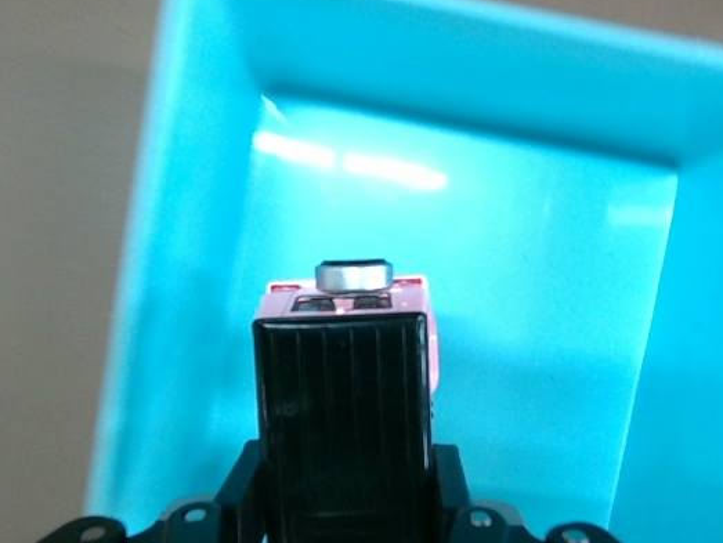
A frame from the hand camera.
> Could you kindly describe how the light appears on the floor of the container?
Bright, glossy reflections.
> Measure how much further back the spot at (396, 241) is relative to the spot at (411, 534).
About 13.6 cm.
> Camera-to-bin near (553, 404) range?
About 27.3 cm.
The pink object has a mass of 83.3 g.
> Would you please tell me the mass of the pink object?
The pink object has a mass of 83.3 g.
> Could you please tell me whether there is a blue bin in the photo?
Yes, there is a blue bin in the photo.
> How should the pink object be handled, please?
Hold it gently but securely.
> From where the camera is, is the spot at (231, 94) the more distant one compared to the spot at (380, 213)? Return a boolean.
False
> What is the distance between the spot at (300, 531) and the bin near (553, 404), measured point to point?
About 17.8 cm.
